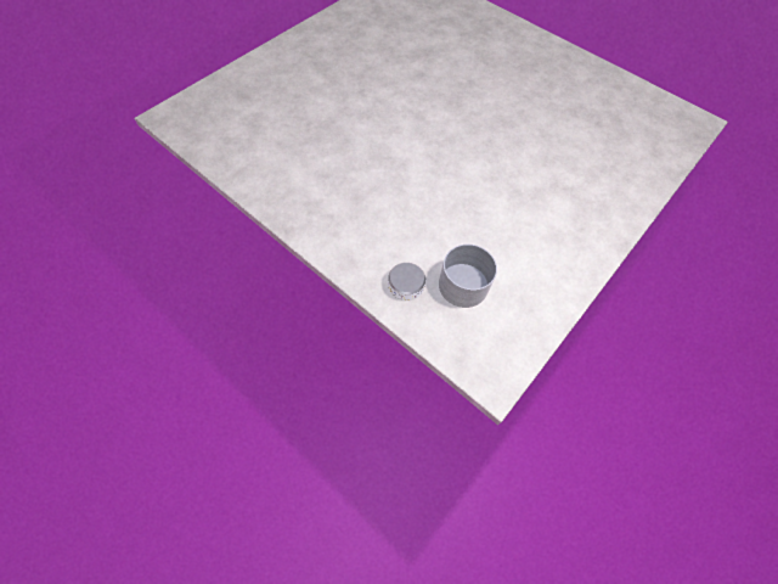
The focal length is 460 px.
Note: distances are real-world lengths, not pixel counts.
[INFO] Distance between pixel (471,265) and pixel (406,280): 171 millimeters
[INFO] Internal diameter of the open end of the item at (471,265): 111 millimeters
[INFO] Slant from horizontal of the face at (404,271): 0°
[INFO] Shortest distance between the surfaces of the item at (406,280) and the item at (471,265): 33 millimeters
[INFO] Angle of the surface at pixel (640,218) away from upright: 90°
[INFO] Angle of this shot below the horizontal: 61°
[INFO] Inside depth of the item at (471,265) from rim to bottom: 79 millimeters
